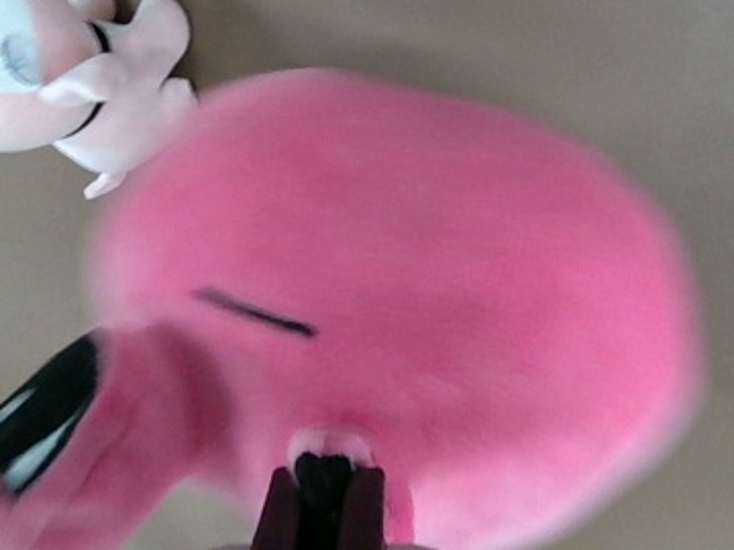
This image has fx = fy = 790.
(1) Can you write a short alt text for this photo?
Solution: A gripper at a big pink plush toy, with a paler plush toy lying nearby on a plain surface.
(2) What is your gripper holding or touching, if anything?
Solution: A pink plush toy
(3) Of the spot at 194,331 and the spot at 553,94, which lies nearer to the camera? Reply in plain English.
Solution: The spot at 194,331, by the look of it.
(4) What's the camera depth reading for the pink toy at 416,302? Measure in m. Reply in plain English.
Solution: Roughly 0.182 meters from the viewpoint.
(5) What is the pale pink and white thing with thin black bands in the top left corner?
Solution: It looks like a soft plush toy, only partly in view.
